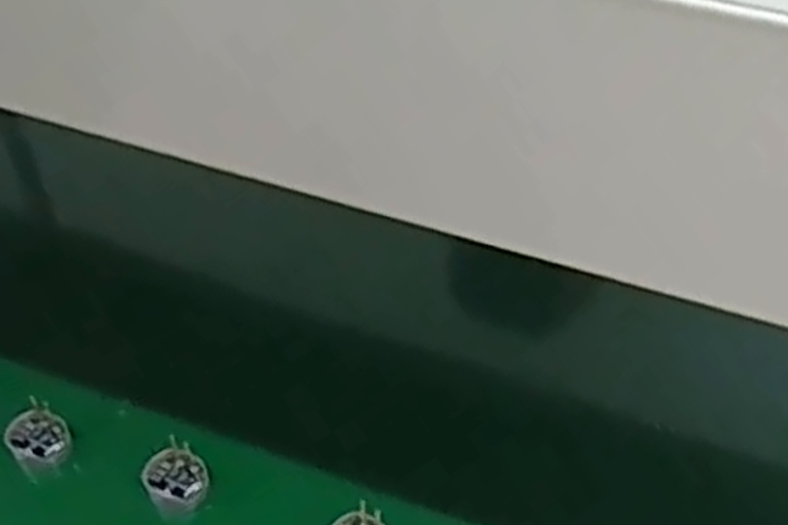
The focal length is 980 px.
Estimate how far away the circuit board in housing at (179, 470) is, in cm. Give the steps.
Opposite edges: (149, 457), (200, 503)
Actual span: about 3.2 cm
Apparent span = sqrt((200 - 149)^2 + (503 - 457)^2) = 69 px
Distance = focal length * actual span / apparent span = 980 * 3.2 / 69 = 45.4 cm
